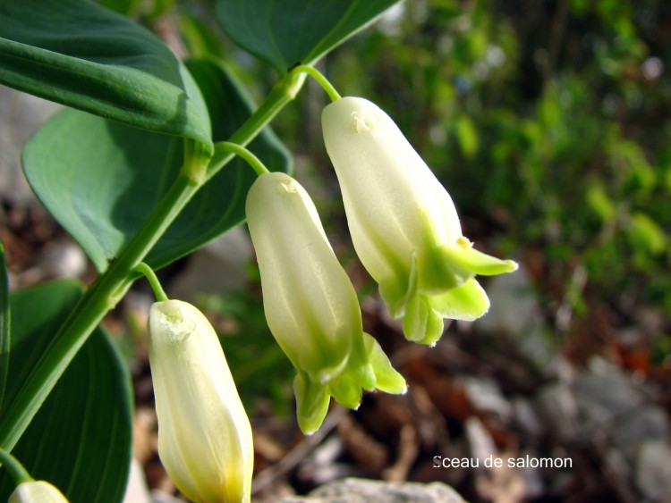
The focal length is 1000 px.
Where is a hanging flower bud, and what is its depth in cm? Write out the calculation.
Pixel: (312, 303)
Edges: (264, 174), (350, 406)
Apparent size = sqrt((350 - 264)^2 + (406 - 174)^2) = 247 px
Actual size: about 2.0 cm
Distance = focal length * actual size / apparent size = 1000 * 2.0 / 247 = 8.1 cm
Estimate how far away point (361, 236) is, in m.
0.082
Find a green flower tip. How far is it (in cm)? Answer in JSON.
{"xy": [346, 385], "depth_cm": 8.1}
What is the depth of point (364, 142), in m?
0.084
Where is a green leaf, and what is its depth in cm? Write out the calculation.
Pixel: (140, 175)
Edges: (34, 191), (286, 154)
Apparent size = sqrt((286 - 34)^2 + (191 - 154)^2) = 255 px
Actual size: about 2.7 cm
Distance = focal length * actual size / apparent size = 1000 * 2.7 / 255 = 10.6 cm
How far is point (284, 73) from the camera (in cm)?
9.1
